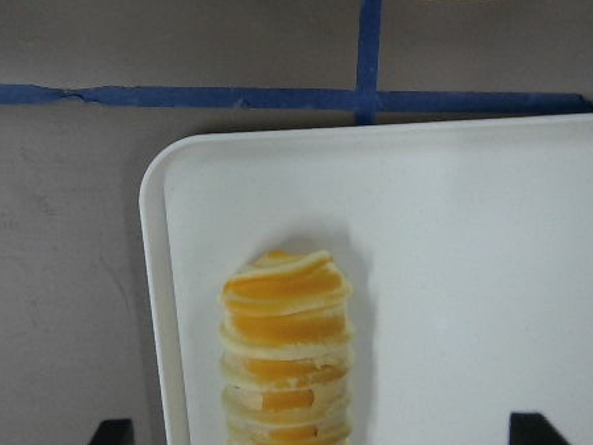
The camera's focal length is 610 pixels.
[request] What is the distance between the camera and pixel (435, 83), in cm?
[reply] 29.8 cm
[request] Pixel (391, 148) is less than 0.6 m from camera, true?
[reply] yes
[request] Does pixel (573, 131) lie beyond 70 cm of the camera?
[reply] no
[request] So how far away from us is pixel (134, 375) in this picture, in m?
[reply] 0.340 m
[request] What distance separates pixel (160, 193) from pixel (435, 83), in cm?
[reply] 14.5 cm
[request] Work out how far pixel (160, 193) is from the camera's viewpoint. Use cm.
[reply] 30.6 cm
